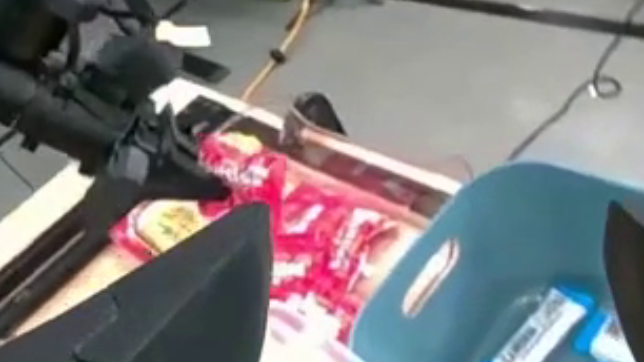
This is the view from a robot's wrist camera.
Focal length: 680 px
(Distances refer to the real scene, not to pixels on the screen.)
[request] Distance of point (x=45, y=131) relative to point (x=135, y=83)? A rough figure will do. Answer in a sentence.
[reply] In the real scene, point (x=135, y=83) and point (x=45, y=131) are separated by 66 millimeters, point to point.
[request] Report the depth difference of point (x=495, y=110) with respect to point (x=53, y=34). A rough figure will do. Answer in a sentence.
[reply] The depth of point (x=495, y=110) exceeds that of point (x=53, y=34) by 1491 millimeters.
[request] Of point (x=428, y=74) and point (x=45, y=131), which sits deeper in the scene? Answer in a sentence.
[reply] For point (x=428, y=74) versus point (x=45, y=131), the deeper object is point (x=428, y=74).
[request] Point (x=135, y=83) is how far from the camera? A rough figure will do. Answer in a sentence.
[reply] The range from the camera to point (x=135, y=83) is 482 millimeters.
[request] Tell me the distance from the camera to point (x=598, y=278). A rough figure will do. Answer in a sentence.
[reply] From the lens, point (x=598, y=278) is about 452 millimeters away.
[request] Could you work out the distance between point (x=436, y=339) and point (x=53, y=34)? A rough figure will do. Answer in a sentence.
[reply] From point (x=436, y=339) to point (x=53, y=34) it is 304 millimeters.
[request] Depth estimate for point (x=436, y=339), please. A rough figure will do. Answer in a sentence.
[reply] As far as I can tell, point (x=436, y=339) is 424 millimeters from the camera.
